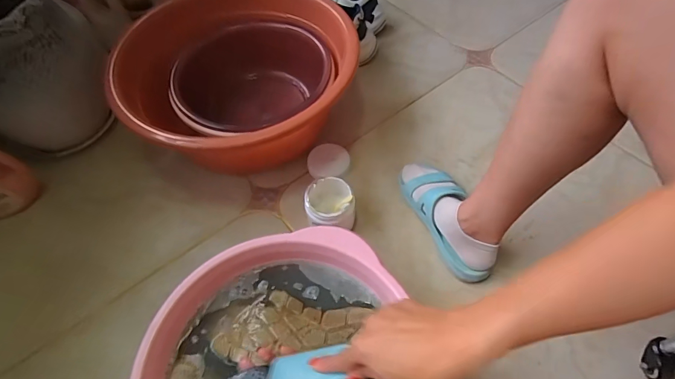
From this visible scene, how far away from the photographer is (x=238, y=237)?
732 mm

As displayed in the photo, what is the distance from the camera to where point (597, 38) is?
1.112ft

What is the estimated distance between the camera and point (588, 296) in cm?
29.4

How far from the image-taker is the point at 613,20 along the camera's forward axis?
0.324 metres

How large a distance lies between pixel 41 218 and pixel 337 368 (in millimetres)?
675

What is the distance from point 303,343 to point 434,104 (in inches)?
22.93

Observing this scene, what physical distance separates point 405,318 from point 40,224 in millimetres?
738

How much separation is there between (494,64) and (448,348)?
31.32 inches

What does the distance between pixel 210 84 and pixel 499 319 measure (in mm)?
799

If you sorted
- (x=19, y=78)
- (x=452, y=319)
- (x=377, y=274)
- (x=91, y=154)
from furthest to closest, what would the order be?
(x=91, y=154) > (x=19, y=78) > (x=377, y=274) > (x=452, y=319)

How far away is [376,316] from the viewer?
0.360 metres

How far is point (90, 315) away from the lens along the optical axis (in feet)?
2.131

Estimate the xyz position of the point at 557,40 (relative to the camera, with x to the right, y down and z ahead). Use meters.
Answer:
(0.208, -0.141, 0.372)

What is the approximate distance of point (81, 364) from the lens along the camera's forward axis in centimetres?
60.3

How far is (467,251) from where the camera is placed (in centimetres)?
62.2

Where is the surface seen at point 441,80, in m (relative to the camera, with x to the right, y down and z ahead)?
(0.241, -0.253, 0.913)

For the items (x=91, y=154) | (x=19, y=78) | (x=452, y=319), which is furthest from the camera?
(x=91, y=154)

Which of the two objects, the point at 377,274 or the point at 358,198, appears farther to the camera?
the point at 358,198

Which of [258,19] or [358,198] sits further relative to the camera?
[258,19]

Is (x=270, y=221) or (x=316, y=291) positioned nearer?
(x=316, y=291)

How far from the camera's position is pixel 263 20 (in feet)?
2.864

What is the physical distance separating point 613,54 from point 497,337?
0.260 m

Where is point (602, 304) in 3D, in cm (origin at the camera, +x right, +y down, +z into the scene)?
(19.6, 8.5, 29.1)
